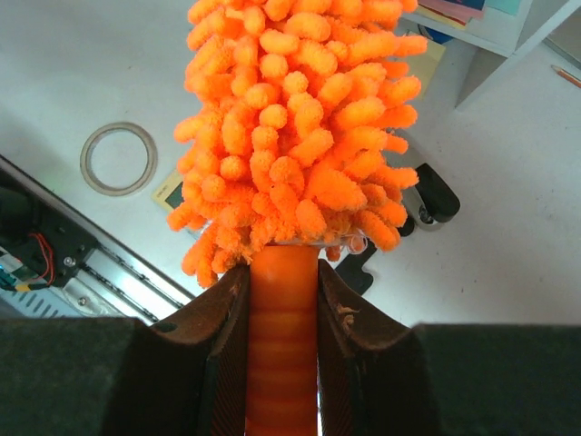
Find the distance between point (142, 44) and the camera. A rough figure will do. Tell me briefly. 18in.
Along the viewing direction, how far away is point (130, 158)? A rough figure will do. Tell me briefly. I'd say 18in.
Depth reading at point (60, 94)? A rough figure will do. Tell me briefly. Depth: 18in.
What's the camera depth reading for point (101, 148)? A rough figure will do. Tell me briefly. It's 18in away.
Can you tell if point (472, 64) is more than 8in away from the camera? (Y/N) Y
